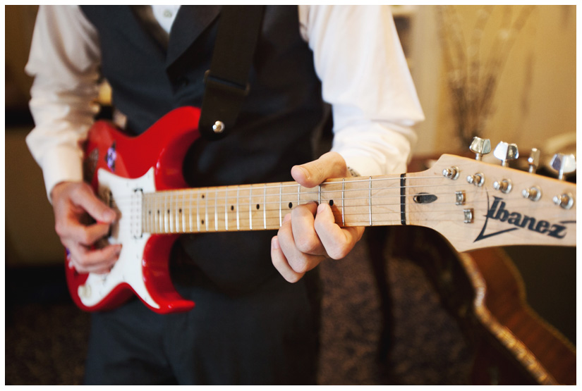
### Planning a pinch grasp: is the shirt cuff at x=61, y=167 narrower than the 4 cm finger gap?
No

